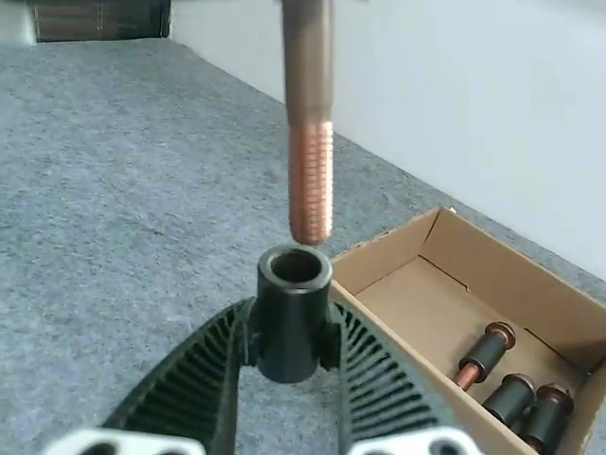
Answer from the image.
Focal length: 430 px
Prompt: Find the depth of the black sleeve at (294, 315).
Options: 16.0 cm | 10.7 cm
Response: 10.7 cm

Prompt: Find the depth of the point at (187, 346).
Options: 7.0 cm | 3.5 cm | 5.0 cm | 9.9 cm
Response: 9.9 cm

Prompt: Find the depth of the point at (169, 238).
Options: 59.4 cm | 17.3 cm | 9.3 cm | 32.0 cm
Response: 32.0 cm

Prompt: Find the depth of the point at (527, 389).
Options: 7.9 cm | 4.4 cm | 14.2 cm | 25.6 cm
Response: 25.6 cm

Prompt: Find the depth of the point at (458, 36).
Options: 12.1 cm | 43.6 cm | 22.9 cm
Response: 43.6 cm

Prompt: Find the depth of the point at (77, 136).
Options: 82.0 cm | 40.7 cm | 165.1 cm | 332.6 cm
Response: 40.7 cm

